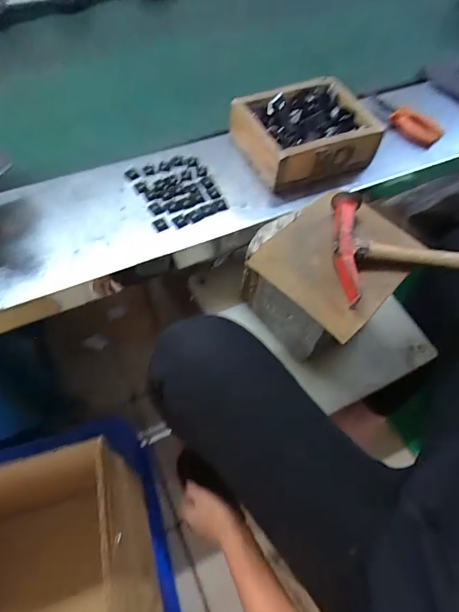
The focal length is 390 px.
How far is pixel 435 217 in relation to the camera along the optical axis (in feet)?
4.49

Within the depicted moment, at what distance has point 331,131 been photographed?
59.9 cm

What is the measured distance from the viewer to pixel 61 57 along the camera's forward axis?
1076mm

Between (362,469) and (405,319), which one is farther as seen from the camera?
(405,319)

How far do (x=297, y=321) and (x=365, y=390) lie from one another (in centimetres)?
16.1

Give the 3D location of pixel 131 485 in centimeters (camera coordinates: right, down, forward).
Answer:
(-18.2, 33.2, 70.8)

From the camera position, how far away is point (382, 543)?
0.36m

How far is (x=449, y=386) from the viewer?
55.1 cm

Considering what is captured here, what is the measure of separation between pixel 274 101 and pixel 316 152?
0.423 ft

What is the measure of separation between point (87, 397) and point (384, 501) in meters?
0.97

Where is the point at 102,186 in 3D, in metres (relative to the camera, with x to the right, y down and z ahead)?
(-0.188, -0.175, 0.572)

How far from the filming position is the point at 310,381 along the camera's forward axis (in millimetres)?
555

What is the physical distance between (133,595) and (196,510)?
0.734ft

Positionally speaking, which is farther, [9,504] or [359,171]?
[9,504]

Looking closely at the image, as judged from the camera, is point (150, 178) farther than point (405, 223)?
No

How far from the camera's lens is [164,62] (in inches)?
44.15

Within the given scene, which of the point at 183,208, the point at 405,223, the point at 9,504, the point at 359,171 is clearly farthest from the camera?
the point at 405,223

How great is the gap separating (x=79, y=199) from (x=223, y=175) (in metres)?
0.21

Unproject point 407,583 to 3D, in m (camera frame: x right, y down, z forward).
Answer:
(0.150, 0.235, 0.327)

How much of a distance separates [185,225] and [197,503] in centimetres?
39.1

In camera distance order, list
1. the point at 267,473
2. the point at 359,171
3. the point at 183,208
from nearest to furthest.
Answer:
the point at 267,473
the point at 183,208
the point at 359,171

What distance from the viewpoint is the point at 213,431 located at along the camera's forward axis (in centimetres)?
45.1

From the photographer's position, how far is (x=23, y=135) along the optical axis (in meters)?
1.33
